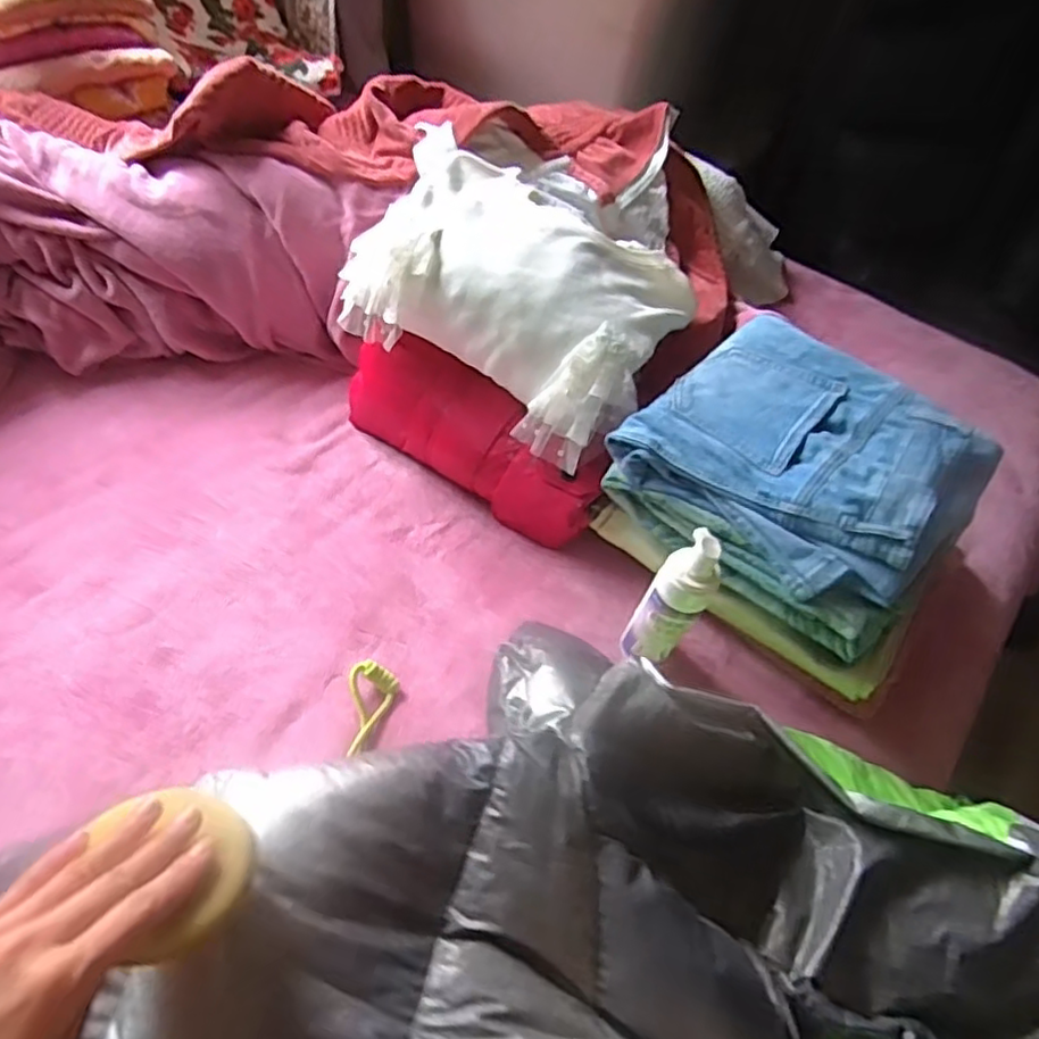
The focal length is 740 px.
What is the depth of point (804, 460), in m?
0.620
